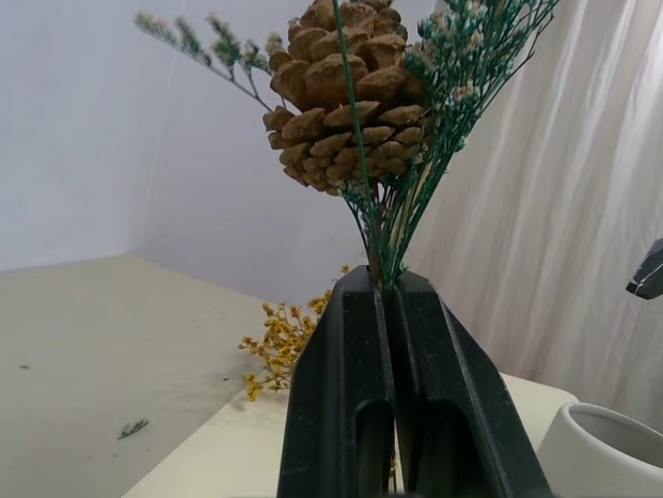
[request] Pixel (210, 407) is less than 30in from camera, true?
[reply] yes
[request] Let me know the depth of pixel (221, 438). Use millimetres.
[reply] about 350mm
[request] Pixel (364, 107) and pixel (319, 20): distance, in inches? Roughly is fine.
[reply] about 1in
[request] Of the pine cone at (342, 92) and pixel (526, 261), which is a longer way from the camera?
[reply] pixel (526, 261)
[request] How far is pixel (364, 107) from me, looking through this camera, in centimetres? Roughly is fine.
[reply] about 9cm
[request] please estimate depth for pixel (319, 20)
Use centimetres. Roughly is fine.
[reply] about 10cm
